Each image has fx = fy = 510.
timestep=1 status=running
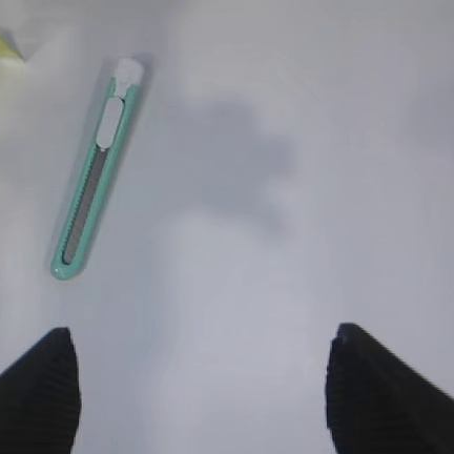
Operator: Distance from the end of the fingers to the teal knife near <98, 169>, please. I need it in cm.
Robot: 18.2 cm
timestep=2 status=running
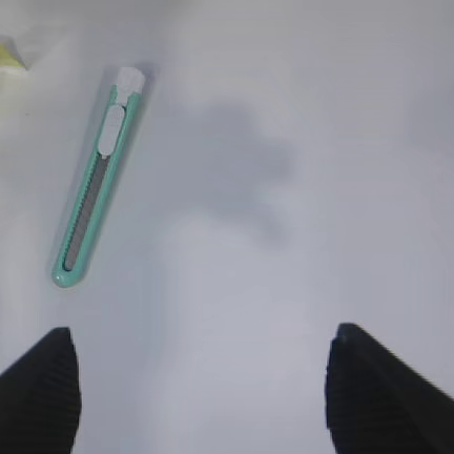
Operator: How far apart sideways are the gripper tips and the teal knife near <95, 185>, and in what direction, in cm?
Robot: left by 5.4 cm
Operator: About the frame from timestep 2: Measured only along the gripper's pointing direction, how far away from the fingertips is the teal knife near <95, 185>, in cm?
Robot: 17.2 cm
